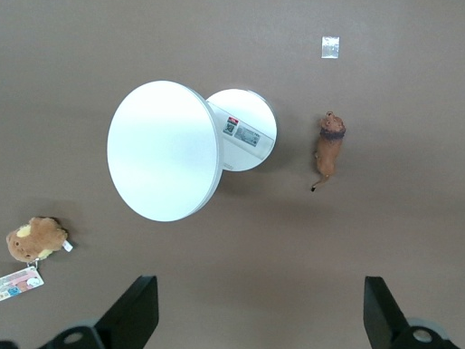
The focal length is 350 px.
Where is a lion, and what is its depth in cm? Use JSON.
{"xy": [329, 149], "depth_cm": 47.5}
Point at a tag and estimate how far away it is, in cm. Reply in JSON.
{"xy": [18, 283], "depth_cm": 58.4}
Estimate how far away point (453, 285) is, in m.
0.58
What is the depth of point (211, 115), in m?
0.27
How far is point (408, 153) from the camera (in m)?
0.53
